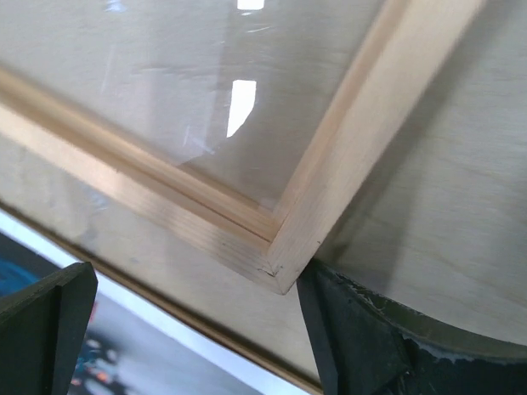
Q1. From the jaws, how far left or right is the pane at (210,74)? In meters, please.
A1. 0.005 to the right

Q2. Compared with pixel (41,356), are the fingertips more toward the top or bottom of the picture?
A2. top

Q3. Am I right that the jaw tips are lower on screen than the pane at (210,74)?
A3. yes

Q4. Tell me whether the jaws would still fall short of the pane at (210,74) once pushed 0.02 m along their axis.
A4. yes

